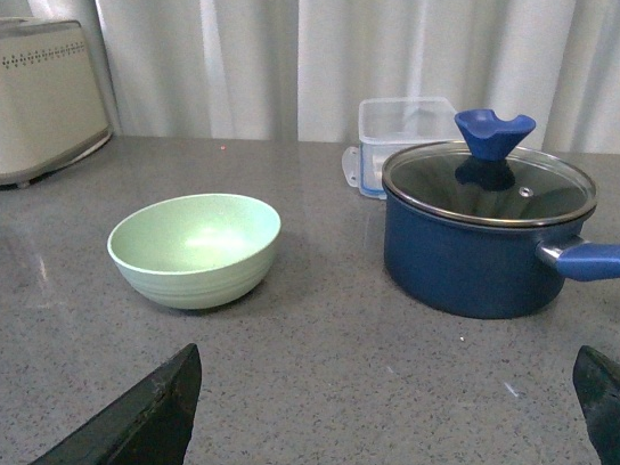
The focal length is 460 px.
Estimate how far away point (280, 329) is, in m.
0.342
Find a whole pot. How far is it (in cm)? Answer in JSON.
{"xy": [494, 252], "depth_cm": 31.4}
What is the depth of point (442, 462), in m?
0.247
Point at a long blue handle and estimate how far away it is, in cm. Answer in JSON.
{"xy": [587, 261], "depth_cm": 27.9}
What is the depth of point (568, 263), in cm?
29.2
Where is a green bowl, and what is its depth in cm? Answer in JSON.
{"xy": [197, 250], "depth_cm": 41.7}
